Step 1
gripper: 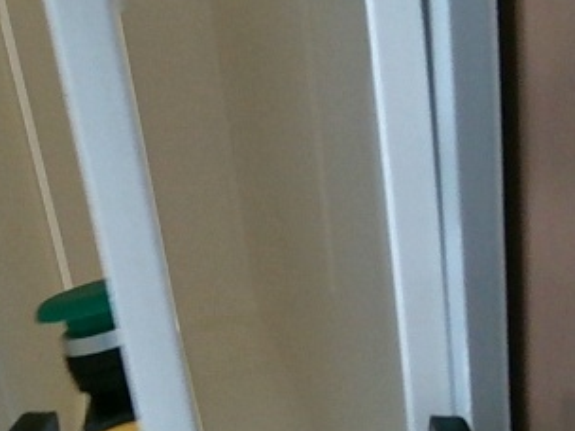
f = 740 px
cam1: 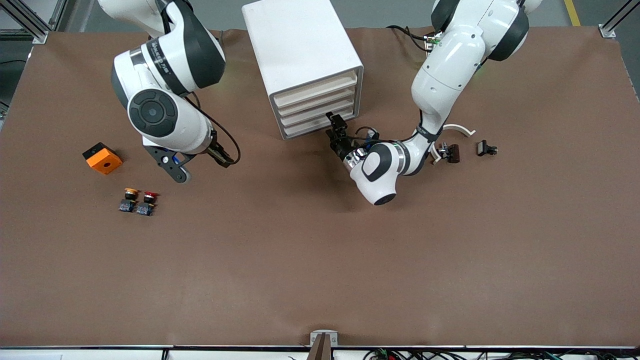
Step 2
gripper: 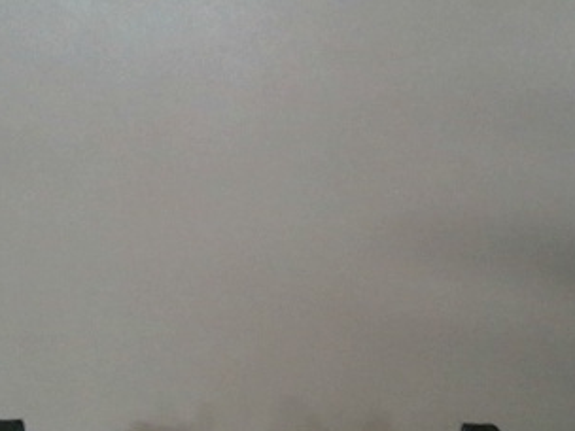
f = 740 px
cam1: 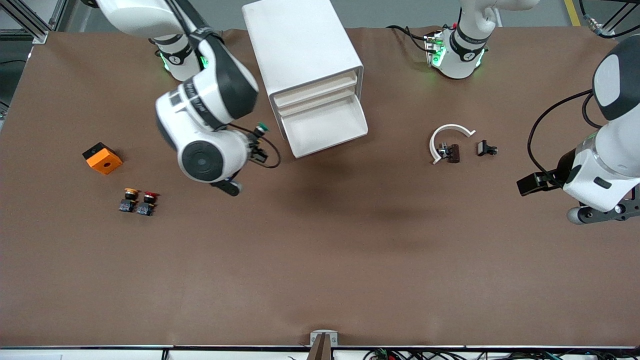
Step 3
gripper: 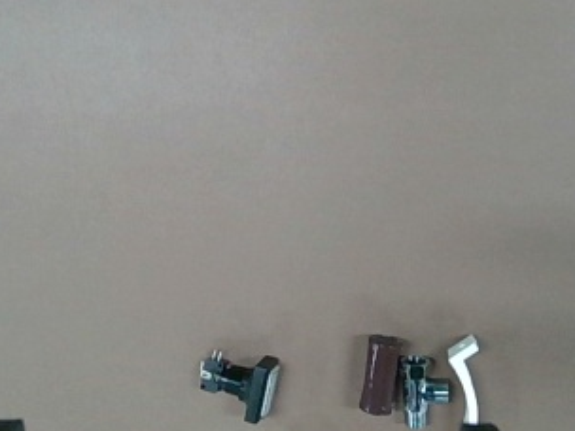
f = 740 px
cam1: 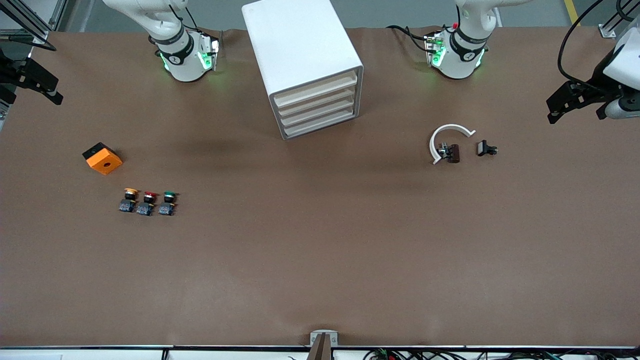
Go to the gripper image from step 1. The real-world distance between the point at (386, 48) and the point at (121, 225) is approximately 6.9 cm.
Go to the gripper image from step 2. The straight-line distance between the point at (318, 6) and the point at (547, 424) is 35.8 cm.
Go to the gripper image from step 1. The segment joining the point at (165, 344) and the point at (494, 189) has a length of 8.3 cm.
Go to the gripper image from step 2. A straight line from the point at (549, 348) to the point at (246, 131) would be 27.8 cm long.
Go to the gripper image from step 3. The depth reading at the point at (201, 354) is 64.9 cm.
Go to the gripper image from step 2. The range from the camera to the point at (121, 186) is 56.1 cm.
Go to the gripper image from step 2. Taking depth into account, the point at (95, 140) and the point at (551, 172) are 33.6 cm apart.
